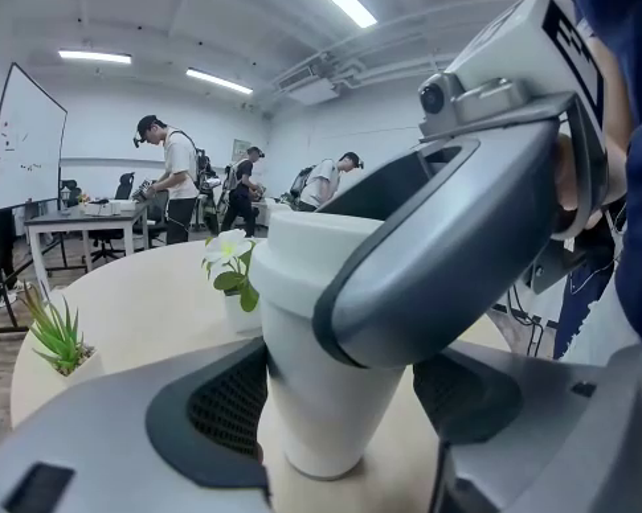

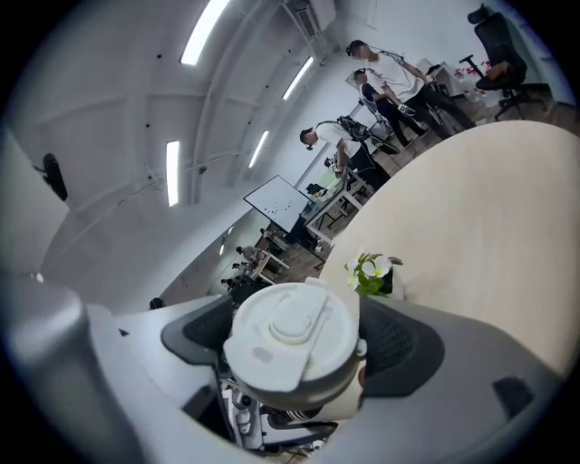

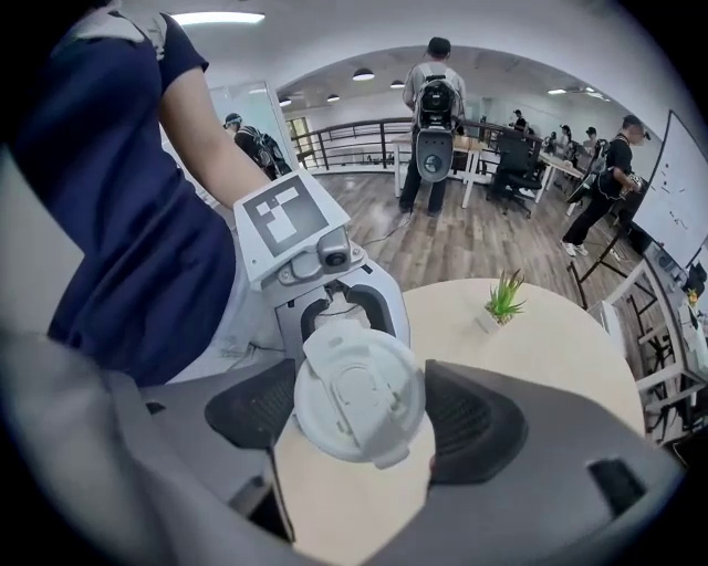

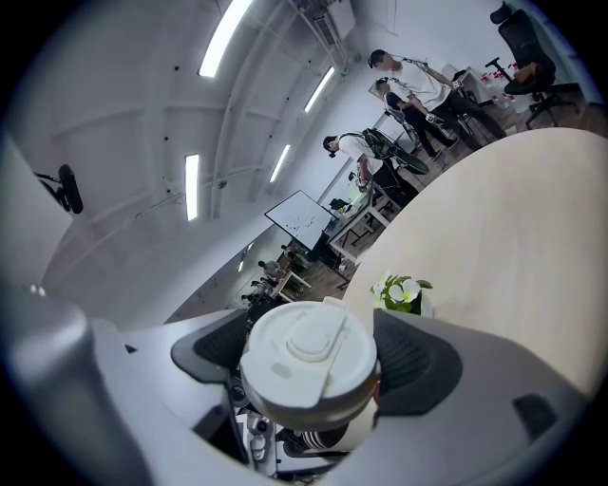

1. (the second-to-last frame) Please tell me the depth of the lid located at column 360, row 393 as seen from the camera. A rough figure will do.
8cm
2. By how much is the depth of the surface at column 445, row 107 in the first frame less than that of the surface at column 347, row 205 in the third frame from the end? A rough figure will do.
285cm
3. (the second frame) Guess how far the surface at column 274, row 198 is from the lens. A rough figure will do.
227cm
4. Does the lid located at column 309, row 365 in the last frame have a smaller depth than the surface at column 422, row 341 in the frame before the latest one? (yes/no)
yes
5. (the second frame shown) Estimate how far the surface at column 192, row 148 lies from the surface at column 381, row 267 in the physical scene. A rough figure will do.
339cm
